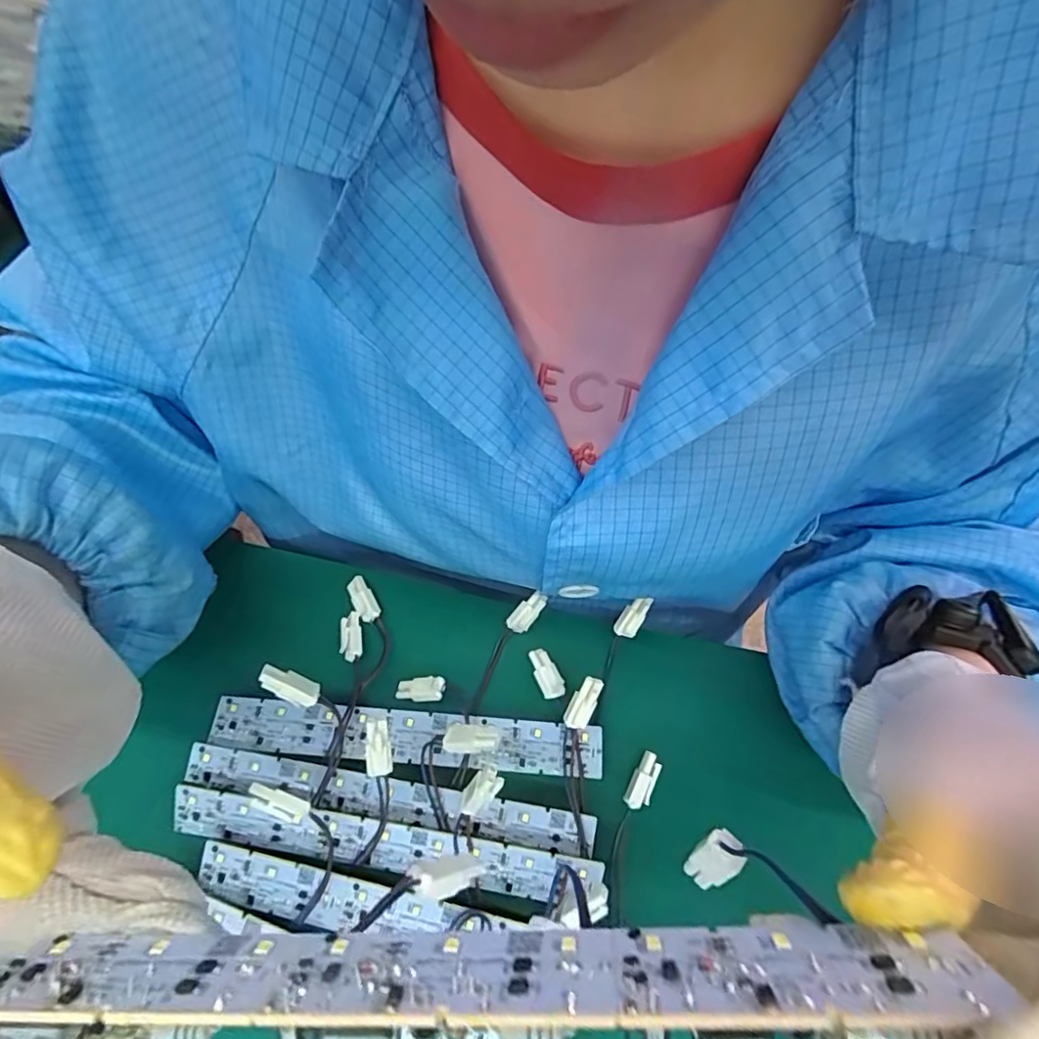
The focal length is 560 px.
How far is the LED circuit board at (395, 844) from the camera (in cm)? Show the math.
Endpoints: (174, 803), (602, 882)
Real span ≈ 19.2 cm
Span in pixels = √((602 − 174)² + (882 − 803)²) = 435 px
Depth = focal length × real span / span in pixels = 560 × 19.2 / 435 = 24.7 cm
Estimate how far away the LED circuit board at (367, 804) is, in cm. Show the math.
Endpoints: (188, 762), (595, 838)
Real span ≈ 19.2 cm
Span in pixels = √((595 − 188)² + (838 − 762)²) = 414 px
Depth = focal length × real span / span in pixels = 560 × 19.2 / 414 = 26.0 cm
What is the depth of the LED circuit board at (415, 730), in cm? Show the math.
Endpoints: (212, 723), (603, 755)
Real span ≈ 19.5 cm
Span in pixels = √((603 − 212)² + (755 − 723)²) = 392 px
Depth = focal length × real span / span in pixels = 560 × 19.5 / 392 = 27.9 cm
